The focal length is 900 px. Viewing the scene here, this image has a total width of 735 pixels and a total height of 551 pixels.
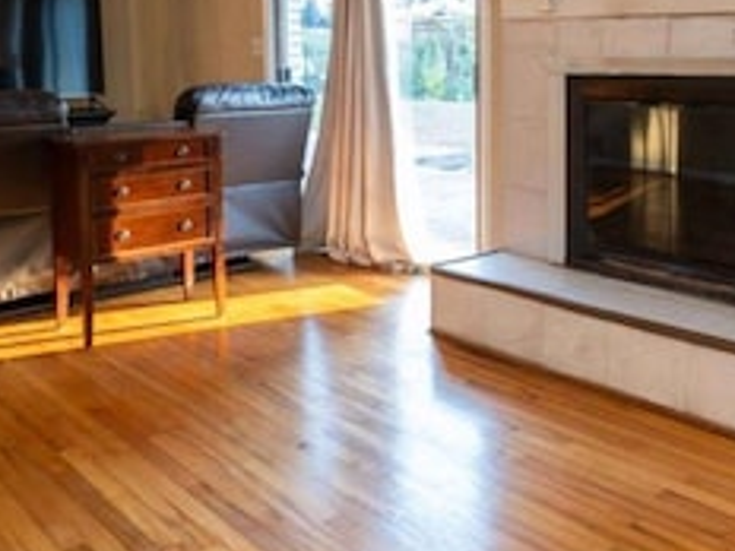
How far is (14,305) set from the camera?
13.7 ft

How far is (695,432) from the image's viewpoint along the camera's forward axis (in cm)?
272

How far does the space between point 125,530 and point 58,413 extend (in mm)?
836

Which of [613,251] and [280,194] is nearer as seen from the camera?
[613,251]

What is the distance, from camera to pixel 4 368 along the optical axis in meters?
3.49

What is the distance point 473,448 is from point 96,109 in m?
4.84

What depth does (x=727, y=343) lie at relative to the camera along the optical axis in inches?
104

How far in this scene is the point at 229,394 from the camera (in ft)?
10.4

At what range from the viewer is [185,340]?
3.73 meters

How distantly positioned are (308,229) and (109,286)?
121 centimetres

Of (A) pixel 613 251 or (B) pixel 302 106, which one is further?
(B) pixel 302 106

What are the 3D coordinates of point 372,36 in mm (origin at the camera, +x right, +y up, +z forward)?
(31, 1226, 4459)

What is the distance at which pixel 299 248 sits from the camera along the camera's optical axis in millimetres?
5130

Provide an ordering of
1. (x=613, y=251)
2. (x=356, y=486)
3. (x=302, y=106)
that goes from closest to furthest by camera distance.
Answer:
(x=356, y=486), (x=613, y=251), (x=302, y=106)

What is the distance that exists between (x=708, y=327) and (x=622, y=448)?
1.58 feet

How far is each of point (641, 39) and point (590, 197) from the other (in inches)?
25.5

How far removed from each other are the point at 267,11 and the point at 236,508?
12.4 ft

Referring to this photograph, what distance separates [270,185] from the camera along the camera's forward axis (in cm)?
463

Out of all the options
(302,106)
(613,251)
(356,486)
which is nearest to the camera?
(356,486)

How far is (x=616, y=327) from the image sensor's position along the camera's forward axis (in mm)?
2955

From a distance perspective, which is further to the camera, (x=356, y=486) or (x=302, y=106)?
(x=302, y=106)

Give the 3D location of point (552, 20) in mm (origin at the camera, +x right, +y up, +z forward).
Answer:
(754, 1038, 3485)

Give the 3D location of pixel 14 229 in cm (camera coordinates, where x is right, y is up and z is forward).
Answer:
(-146, 22, 393)
